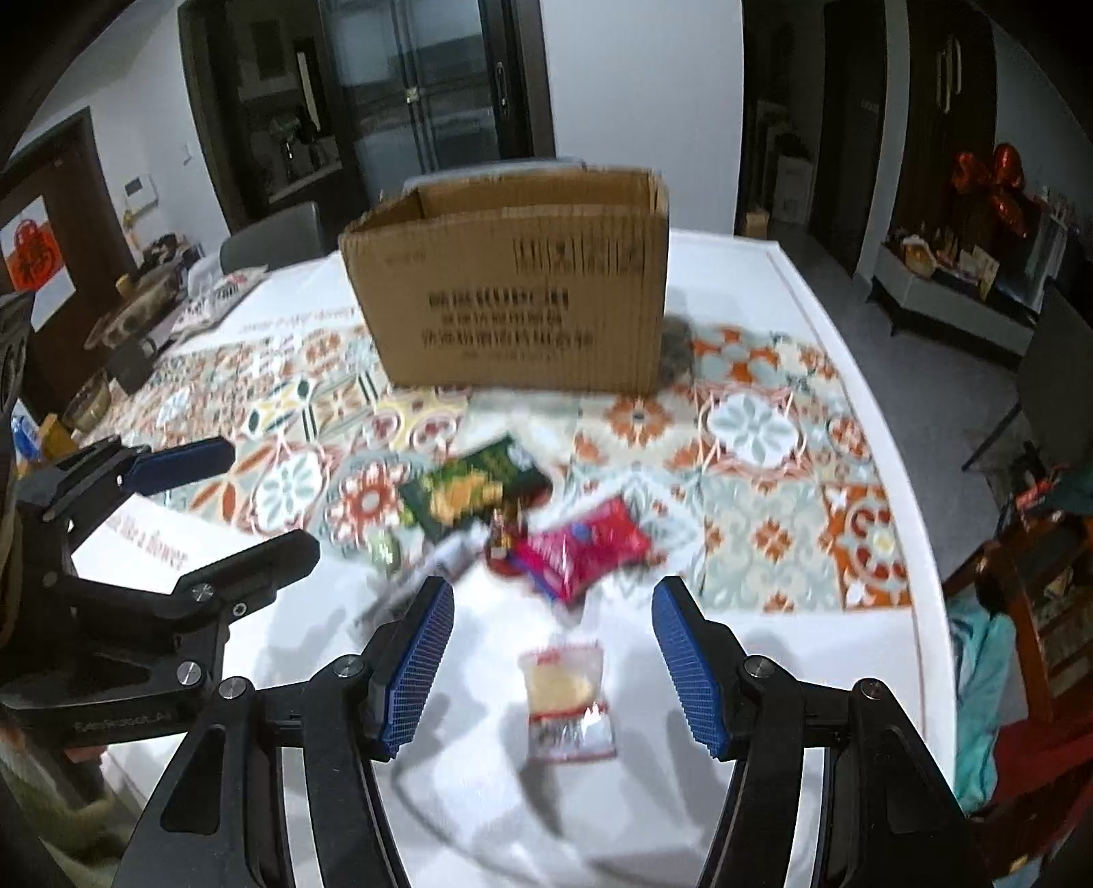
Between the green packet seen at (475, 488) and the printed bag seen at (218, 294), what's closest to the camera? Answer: The green packet.
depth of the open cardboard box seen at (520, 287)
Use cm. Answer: 26.2 cm.
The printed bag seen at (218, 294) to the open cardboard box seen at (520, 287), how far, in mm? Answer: 750 mm.
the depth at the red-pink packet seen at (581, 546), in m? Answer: 0.221 m.
